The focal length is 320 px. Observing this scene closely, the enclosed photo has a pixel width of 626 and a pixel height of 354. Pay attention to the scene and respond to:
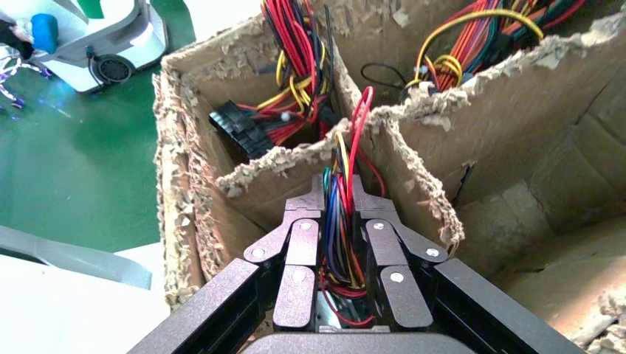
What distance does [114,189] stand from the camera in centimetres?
153.3

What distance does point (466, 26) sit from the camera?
201 mm

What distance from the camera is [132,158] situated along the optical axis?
1.589m

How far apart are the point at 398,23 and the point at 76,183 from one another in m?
1.920

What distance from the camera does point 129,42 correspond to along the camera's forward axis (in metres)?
1.675

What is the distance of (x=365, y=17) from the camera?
0.710 ft

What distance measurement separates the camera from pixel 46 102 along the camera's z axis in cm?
207.8

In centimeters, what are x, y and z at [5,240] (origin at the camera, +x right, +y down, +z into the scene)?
(-52.4, 10.1, 54.1)

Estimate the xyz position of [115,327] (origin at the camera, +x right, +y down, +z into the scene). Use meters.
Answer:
(-0.381, 0.281, 0.610)

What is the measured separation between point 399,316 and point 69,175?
2082 millimetres

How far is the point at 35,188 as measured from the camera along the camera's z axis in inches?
68.01

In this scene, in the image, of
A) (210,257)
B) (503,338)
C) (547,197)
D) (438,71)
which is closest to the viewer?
(503,338)

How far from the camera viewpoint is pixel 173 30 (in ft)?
6.519

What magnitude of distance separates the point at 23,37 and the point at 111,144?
24.34 inches

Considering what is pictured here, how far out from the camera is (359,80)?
9.72 inches

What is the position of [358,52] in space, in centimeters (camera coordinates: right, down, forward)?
(3.1, -9.2, 23.1)

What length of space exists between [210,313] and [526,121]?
0.244m

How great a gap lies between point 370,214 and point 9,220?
2.268 meters

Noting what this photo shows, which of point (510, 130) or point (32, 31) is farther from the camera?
point (32, 31)

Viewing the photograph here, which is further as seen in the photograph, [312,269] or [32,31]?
[32,31]

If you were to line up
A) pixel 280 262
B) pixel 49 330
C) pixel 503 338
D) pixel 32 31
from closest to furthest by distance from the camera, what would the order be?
pixel 503 338
pixel 280 262
pixel 49 330
pixel 32 31

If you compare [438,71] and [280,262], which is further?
[438,71]

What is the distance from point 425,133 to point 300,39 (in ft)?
0.304
